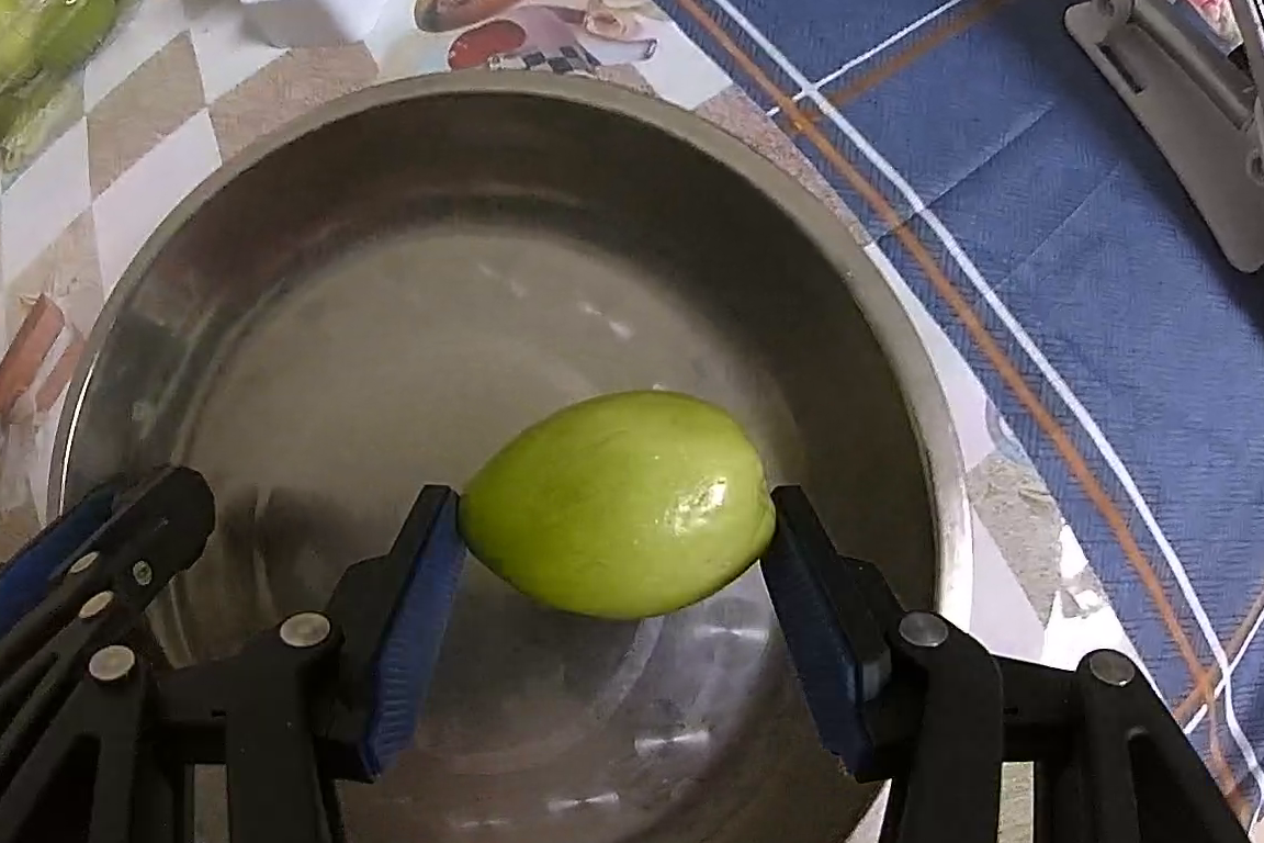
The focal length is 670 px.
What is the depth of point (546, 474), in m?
0.100
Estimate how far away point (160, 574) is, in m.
0.114
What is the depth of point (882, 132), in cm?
17.2
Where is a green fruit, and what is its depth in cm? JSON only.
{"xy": [630, 503], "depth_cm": 9.4}
